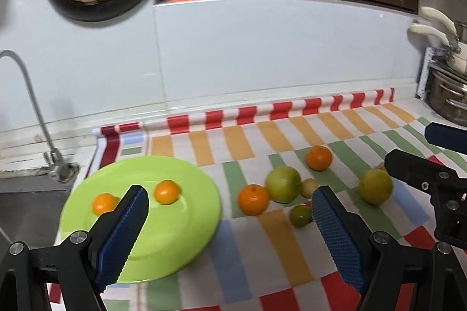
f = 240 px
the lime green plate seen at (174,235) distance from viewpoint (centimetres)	26.1
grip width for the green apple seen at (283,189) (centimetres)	4.8
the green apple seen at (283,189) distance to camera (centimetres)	28.8
